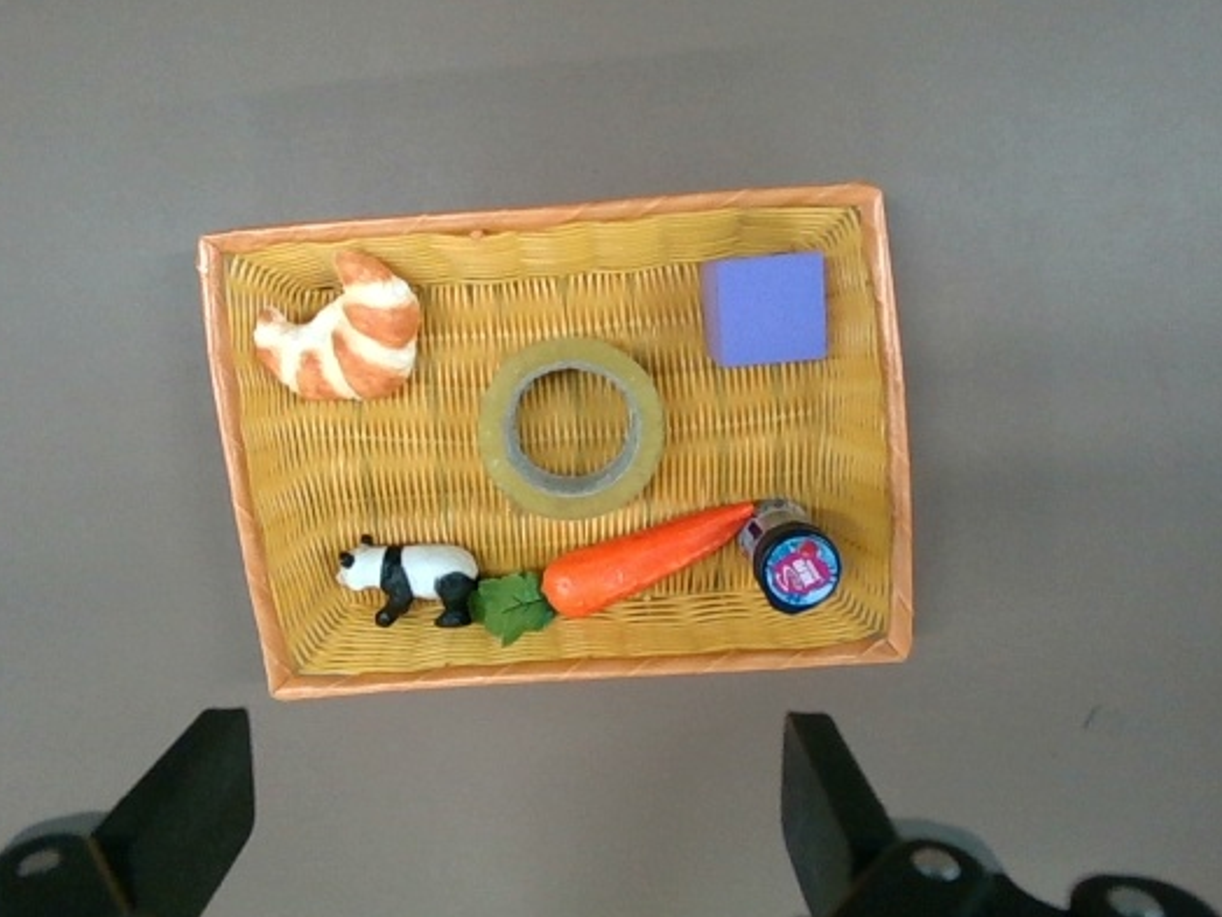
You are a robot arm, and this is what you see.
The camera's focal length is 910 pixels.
Q: The tape is smaller than the light orange-yellow basket located at x=812, y=432 in real life: false or true?
A: True
Q: Suppose the picture is rotated 270 degrees clockwise. Is the croissant then in the top or bottom half?
A: Bottom
Q: If this image were mirrored left-to-right, would the purple cube located at x=761, y=299 then be to the right or left of the tape?
A: Left
Q: If you moved each item into the custom-cut foam slot meant for the other, which would drop in easily, the light orange-yellow basket located at x=812, y=432 or the tape?
A: The tape
Q: Does the left side of the frame lie nearer to the croissant than the right side does?
A: Yes
Q: In a pixel editor, which arrow, left or right, would you hold to drag a marker placed on the tape over to the purple cube located at x=761, y=299?
A: Right
